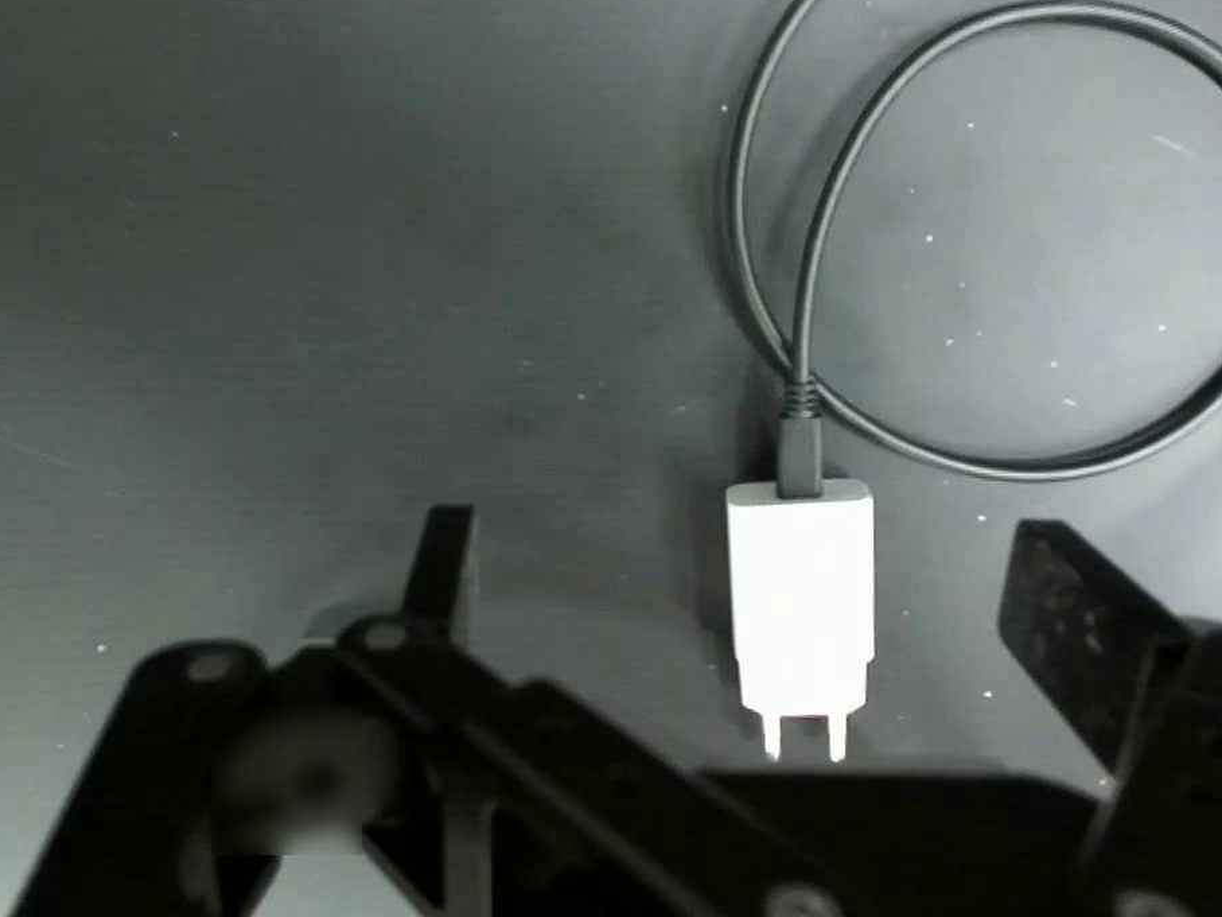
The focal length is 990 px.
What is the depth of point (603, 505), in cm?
29.7
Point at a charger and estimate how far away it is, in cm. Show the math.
Position in the image: (801, 598)
Edge pixels: (733, 623), (872, 618)
Size in pixels = sqrt((872 - 733)^2 + (623 - 618)^2) = 139 px
Real size: about 3.8 cm
Depth = focal length * real size / size in pixels = 990 * 3.8 / 139 = 27.1 cm
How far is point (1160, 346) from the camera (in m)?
0.264
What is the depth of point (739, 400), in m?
0.284
